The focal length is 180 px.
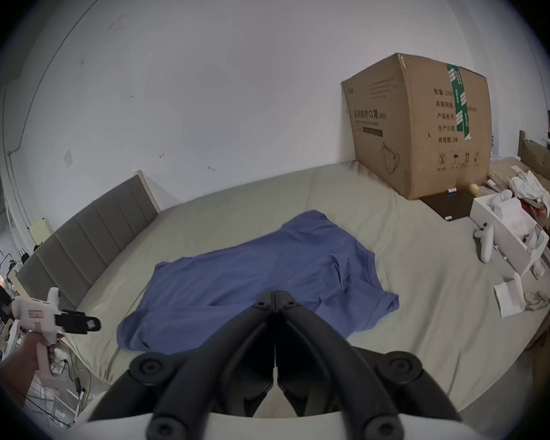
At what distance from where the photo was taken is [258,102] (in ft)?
2.924

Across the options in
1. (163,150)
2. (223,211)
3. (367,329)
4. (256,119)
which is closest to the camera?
(367,329)

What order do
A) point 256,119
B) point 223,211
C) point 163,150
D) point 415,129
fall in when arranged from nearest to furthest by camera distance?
1. point 415,129
2. point 223,211
3. point 256,119
4. point 163,150

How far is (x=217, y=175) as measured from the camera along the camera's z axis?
1.133m

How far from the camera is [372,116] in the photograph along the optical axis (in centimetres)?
62.8

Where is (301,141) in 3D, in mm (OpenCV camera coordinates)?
(160, -468, 1007)

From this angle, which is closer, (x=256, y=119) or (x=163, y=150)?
(x=256, y=119)

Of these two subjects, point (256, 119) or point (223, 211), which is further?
point (256, 119)

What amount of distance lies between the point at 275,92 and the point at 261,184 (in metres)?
0.554

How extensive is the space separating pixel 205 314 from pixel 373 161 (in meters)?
0.915

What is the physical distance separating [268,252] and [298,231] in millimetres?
99

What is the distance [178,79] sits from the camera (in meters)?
0.789

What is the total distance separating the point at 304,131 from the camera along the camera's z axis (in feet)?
3.200

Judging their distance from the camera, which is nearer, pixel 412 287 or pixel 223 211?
pixel 412 287

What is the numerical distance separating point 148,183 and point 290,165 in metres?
1.093

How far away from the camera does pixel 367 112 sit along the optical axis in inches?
25.95

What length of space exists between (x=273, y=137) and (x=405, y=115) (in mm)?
750

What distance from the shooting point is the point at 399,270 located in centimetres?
32.2

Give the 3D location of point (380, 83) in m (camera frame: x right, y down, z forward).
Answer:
(0.384, -0.495, 0.454)

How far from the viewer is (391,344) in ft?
0.677

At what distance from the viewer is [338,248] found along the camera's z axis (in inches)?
16.32

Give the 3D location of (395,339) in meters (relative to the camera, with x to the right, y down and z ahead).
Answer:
(0.201, 0.198, 0.210)

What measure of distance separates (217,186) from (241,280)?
35.56 inches
